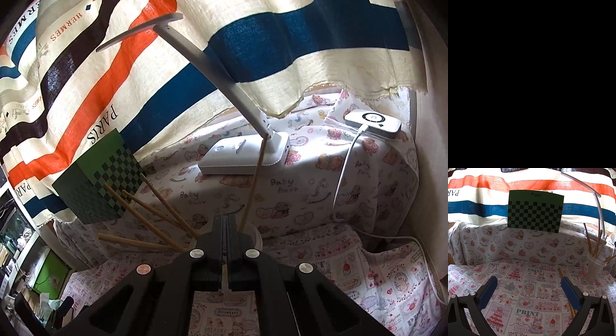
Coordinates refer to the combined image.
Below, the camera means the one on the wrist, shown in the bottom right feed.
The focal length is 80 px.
What's the depth of the tablecloth at pixel <523, 292> in this frame? Use m. Round it. Digits only.
Answer: 0.20
What's the camera depth reading for point <473, 247>? Use m. Round it. Digits only.
Answer: 0.31
How far into the scene is point <570, 225>, counting from the camera? Use m. Round it. Digits only.
Answer: 0.35
Find the distance between point <558, 257> and the camera. Use m. Round it. Digits only.
Answer: 0.32
How far is point <511, 300> from the tablecloth at pixel <523, 292>? Use m. Round it. Digits only.
Answer: 0.04
Let me know the depth of point <486, 217>. Use m. Round it. Digits only.
Answer: 0.28
